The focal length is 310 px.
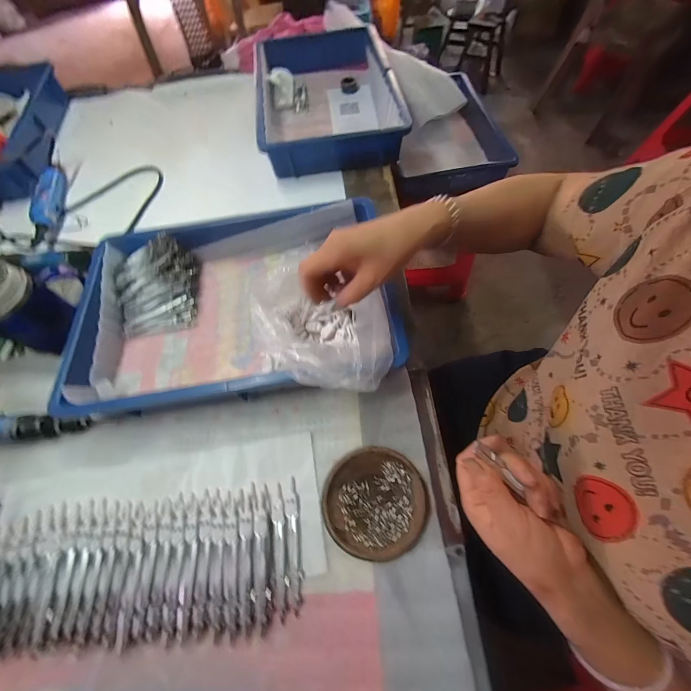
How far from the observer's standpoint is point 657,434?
22.4 centimetres

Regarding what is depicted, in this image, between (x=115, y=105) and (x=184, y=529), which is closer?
(x=184, y=529)

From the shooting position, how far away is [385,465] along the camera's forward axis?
14.42 inches

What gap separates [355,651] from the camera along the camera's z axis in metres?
0.302

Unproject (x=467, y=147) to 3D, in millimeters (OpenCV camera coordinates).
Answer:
(349, -567, 877)

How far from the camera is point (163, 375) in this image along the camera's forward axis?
44.2 centimetres

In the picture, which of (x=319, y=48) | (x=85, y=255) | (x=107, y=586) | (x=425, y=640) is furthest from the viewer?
(x=319, y=48)

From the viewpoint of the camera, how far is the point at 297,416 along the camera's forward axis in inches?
16.07

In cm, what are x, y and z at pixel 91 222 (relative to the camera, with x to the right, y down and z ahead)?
(-52.9, -25.6, 63.9)

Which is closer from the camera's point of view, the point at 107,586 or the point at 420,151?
the point at 107,586

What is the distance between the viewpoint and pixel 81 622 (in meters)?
0.324

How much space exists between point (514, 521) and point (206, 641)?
1.076ft

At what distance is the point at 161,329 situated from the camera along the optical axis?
1.558 ft

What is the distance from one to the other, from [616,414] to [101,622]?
53.2 centimetres

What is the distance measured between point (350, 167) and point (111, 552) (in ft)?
2.378

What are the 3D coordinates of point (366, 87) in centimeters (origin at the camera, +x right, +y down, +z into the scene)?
(4.9, -61.6, 73.3)

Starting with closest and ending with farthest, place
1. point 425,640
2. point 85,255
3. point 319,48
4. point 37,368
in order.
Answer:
point 425,640 < point 37,368 < point 85,255 < point 319,48

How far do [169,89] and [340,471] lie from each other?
1.040 metres

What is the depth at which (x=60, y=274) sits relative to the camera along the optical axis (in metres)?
0.452

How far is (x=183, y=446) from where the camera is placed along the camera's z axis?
15.77 inches

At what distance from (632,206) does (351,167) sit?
519 mm

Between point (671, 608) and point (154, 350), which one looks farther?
point (154, 350)

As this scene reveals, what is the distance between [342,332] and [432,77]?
901 mm
